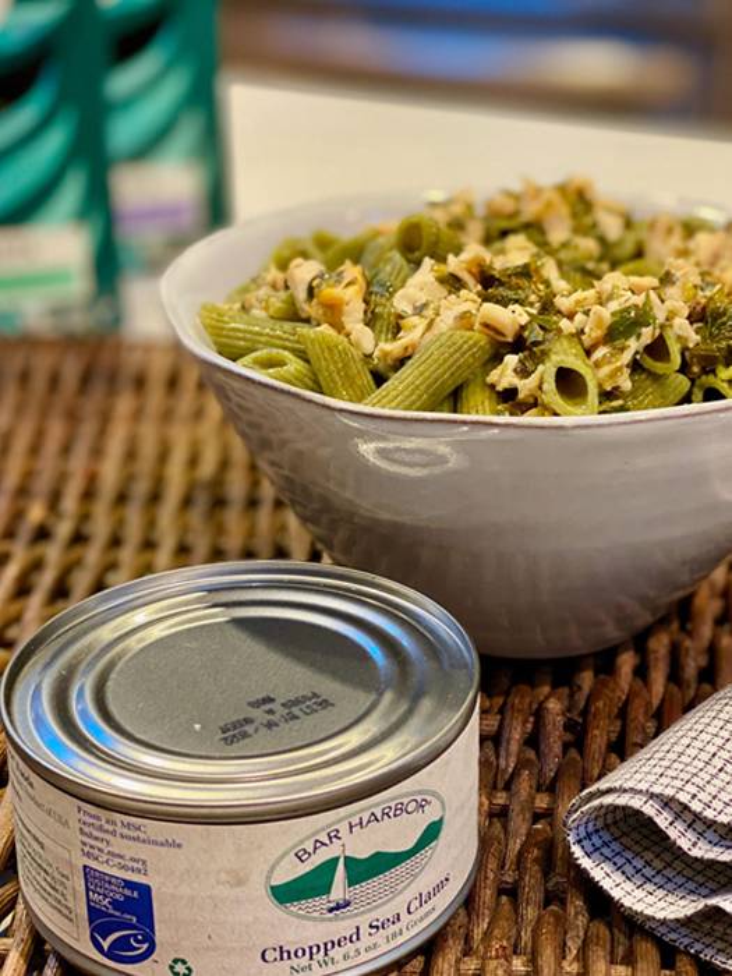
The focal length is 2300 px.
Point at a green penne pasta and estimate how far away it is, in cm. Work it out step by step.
Location: (434, 371)
Edge pixels: (372, 406), (487, 338)
Span in the image = sqrt((487 - 372)**2 + (406 - 338)**2) = 134 px
Real span ~ 3.4 cm
Depth = focal length * real span / span in the image = 2300 * 3.4 / 134 = 58.4 cm
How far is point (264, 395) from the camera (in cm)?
59.0
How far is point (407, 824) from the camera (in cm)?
49.5
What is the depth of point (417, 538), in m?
0.59
